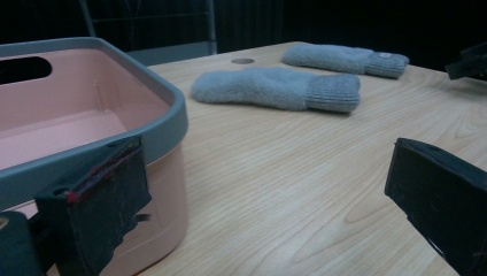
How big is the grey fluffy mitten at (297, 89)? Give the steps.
Physical size: about 21.6 cm
Opposite edges: (196, 81), (358, 95)
Apparent size = sqrt((358 - 196)^2 + (95 - 81)^2) = 163 px
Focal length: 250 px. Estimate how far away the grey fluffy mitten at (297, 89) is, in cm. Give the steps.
Distance = focal length * physical size / apparent size = 250 * 21.6 / 163 = 33.1 cm
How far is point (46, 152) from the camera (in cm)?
24.5
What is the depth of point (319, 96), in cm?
30.1
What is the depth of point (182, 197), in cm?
14.3
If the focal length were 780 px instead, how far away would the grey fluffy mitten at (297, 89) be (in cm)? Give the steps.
Distance = focal length * physical size / apparent size = 780 * 21.6 / 163 = 103.4 cm
